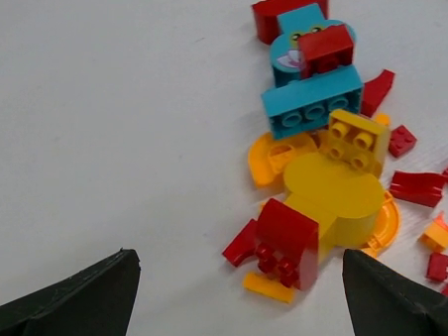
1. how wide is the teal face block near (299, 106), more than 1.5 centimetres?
Yep
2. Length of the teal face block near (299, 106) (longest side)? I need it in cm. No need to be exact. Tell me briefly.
The longest side of the teal face block near (299, 106) is approximately 6 centimetres.
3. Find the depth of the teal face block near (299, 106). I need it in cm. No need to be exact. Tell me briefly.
The camera is separated from the teal face block near (299, 106) by 24 centimetres.
